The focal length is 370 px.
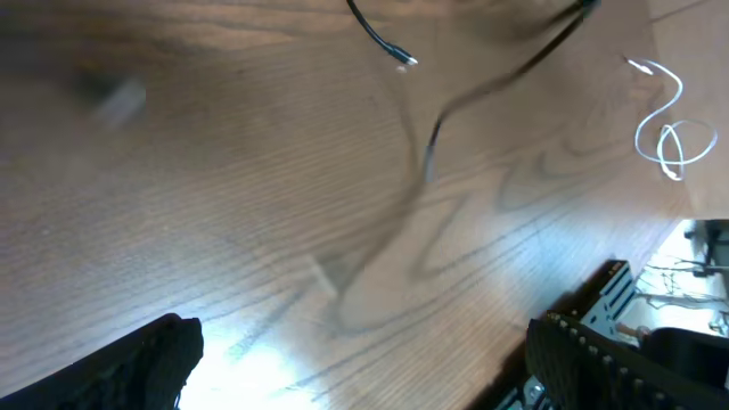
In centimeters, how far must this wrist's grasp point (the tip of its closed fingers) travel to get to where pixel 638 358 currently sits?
5.9

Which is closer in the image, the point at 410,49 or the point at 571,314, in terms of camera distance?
the point at 410,49

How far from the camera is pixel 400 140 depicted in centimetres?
34.6

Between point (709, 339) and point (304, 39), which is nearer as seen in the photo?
point (304, 39)

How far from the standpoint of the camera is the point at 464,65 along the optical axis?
0.400 m

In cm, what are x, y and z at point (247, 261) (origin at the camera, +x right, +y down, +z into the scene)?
(-8.5, 4.0, 26.4)

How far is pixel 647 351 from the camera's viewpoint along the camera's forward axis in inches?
13.76

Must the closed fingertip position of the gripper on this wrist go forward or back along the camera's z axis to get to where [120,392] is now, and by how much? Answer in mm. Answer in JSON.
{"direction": "back", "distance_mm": 31}

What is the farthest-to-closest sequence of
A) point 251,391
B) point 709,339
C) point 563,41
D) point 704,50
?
point 704,50 → point 563,41 → point 709,339 → point 251,391

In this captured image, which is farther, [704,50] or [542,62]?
[704,50]

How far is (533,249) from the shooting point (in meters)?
0.452

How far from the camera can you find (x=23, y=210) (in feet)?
0.653

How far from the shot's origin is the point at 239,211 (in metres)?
0.262

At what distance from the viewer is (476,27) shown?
416mm

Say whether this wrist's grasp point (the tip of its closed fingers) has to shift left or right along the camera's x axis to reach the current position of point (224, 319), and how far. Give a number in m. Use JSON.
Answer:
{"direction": "left", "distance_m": 0.097}

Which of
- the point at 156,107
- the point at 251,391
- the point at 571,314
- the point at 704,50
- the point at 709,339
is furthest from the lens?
the point at 704,50

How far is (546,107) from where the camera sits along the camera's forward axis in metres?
0.485

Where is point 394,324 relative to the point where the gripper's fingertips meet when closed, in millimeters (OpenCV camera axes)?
(25, 73, 236)

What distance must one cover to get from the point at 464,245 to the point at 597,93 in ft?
1.233

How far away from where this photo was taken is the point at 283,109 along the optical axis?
0.933 ft

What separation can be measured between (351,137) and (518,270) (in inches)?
10.29

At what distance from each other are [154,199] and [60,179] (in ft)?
0.157

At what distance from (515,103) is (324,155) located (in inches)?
10.73

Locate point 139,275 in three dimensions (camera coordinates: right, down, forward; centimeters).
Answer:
(-14.1, 4.3, 22.7)

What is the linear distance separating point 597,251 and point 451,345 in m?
0.314

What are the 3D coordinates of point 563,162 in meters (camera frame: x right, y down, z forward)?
(0.266, -0.059, 0.500)

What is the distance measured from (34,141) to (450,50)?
0.355 metres
